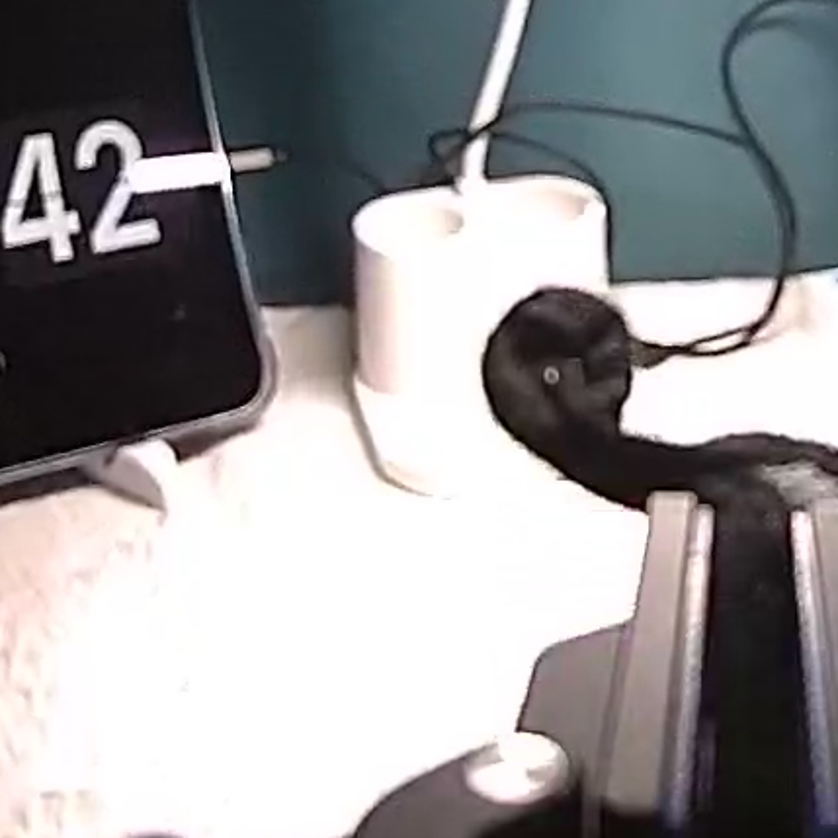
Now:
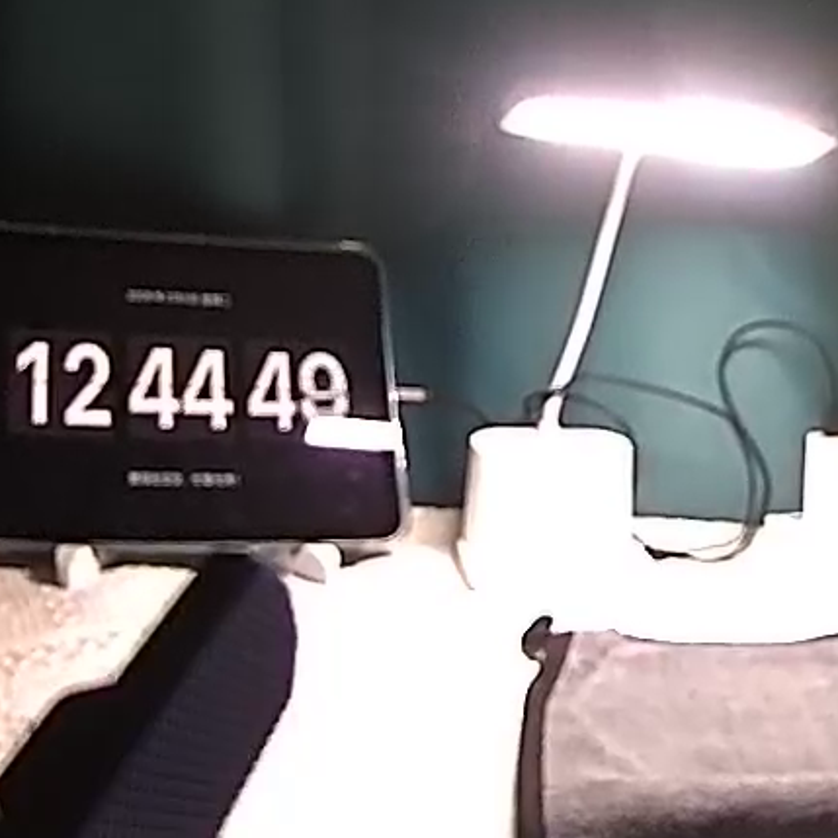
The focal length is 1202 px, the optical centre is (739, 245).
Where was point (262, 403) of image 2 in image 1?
[22, 224]
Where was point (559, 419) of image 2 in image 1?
[486, 170]
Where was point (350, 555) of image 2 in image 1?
[193, 444]
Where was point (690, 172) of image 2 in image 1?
out of view
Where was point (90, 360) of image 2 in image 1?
out of view
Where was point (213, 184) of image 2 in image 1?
out of view
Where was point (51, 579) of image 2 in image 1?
out of view
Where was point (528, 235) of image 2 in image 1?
out of view
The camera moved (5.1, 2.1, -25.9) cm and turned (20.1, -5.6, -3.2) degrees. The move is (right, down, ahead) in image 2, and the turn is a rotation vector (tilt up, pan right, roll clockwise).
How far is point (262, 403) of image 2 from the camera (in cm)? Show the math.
In image 1: (22, 224)
Lens distortion: too large to triangulate
Depth by eye ≈ 61.8 cm
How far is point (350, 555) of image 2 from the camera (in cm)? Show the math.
In image 1: (193, 444)
Lens distortion: too large to triangulate
Depth by eye ≈ 62.5 cm
